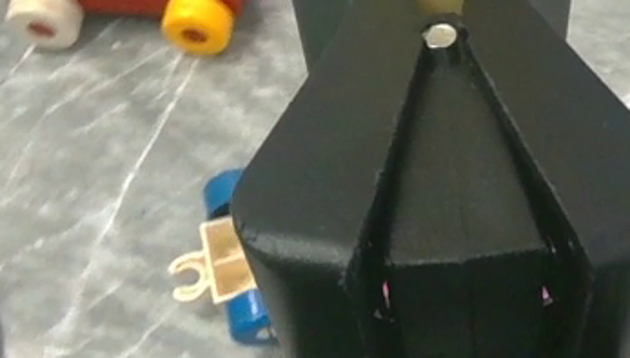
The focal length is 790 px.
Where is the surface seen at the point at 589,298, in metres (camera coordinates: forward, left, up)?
(0.063, -0.023, -0.010)

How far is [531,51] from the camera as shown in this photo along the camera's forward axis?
80 mm

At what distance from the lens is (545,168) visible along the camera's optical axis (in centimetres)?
6.8

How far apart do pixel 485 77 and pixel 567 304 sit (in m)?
0.025

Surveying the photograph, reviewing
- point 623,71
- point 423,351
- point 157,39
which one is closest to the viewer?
point 423,351

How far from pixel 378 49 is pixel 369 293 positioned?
28 millimetres

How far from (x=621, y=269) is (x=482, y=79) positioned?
0.027 m

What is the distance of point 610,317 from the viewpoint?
0.066 meters

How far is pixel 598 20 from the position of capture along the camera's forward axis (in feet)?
1.167

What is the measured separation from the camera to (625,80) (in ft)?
1.111

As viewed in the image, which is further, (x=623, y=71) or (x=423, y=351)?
(x=623, y=71)

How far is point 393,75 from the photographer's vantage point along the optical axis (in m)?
0.080

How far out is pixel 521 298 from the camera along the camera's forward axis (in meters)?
0.071

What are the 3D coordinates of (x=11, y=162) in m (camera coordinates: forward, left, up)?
(0.356, 0.118, 0.006)

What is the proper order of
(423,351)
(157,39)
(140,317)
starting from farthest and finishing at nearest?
(157,39), (140,317), (423,351)

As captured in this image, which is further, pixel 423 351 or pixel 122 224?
pixel 122 224

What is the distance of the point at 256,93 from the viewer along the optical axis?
0.358 m

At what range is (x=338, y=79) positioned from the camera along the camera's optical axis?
0.080m

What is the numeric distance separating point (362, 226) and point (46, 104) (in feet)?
1.067

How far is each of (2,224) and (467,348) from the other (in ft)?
0.972

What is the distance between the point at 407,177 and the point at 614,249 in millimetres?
21

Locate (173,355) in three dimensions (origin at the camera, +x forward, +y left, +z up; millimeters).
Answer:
(307, 50, -65)
